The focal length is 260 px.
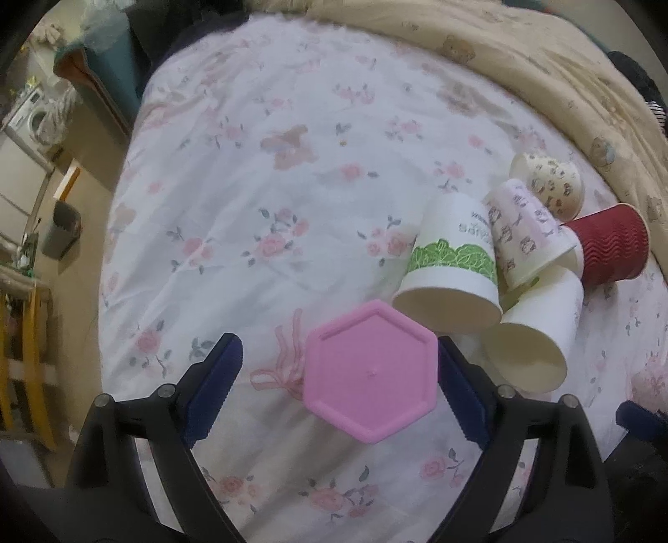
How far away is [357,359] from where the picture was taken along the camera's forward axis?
0.084 meters

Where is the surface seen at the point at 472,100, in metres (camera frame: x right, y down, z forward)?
(0.191, -0.234, 0.265)

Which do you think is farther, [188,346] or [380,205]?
[380,205]

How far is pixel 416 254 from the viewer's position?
151mm

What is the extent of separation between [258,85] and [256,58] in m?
0.098

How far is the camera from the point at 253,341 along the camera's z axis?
16.9cm

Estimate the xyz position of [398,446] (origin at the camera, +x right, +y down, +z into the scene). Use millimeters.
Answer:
(43, 124, 145)

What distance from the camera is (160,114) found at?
24.9 cm

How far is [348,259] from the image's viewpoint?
193 millimetres

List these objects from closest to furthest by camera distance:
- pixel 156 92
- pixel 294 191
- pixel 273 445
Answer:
pixel 273 445
pixel 294 191
pixel 156 92

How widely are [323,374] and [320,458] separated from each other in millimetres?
110

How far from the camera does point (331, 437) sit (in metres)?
0.147

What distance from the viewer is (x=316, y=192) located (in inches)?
8.40

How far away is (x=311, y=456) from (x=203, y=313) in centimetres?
13.0

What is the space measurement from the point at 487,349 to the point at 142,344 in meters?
0.266

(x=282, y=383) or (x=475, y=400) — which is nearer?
(x=475, y=400)

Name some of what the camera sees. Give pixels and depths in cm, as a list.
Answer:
- pink cup [370,370]: 8.3 cm
- bed [272,176]: 21.9 cm

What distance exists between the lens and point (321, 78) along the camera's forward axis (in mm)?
275
